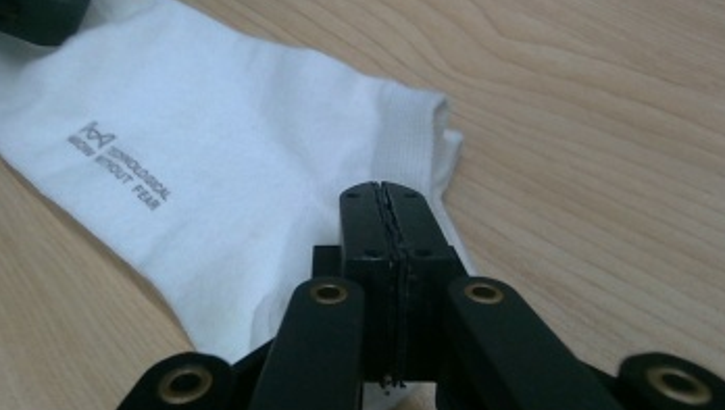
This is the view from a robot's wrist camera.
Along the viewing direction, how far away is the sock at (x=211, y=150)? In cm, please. 12.7 cm
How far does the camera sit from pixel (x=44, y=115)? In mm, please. 139 mm
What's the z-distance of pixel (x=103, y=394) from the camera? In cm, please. 10.5 cm
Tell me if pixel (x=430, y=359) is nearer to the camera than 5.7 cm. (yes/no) no
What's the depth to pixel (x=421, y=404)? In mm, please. 85 mm
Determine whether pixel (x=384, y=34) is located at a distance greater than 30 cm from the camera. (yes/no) no
